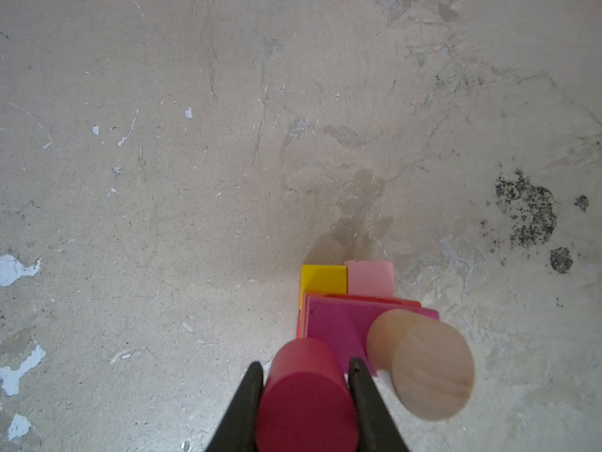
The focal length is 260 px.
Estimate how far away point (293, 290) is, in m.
0.19
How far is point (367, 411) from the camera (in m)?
0.07
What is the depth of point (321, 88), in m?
0.21
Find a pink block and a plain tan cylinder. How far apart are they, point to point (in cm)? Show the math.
Pink block: pixel (370, 275), depth ≈ 16.6 cm
Plain tan cylinder: pixel (416, 348), depth ≈ 8.9 cm
Offset in the image plane ≈ 1.1 cm
Depth offset = 16.6 − 8.9 = 7.7 cm
Distance = √(offset in the image plane² + depth offset²) = √(1.1² + 7.7²) = 7.8 cm
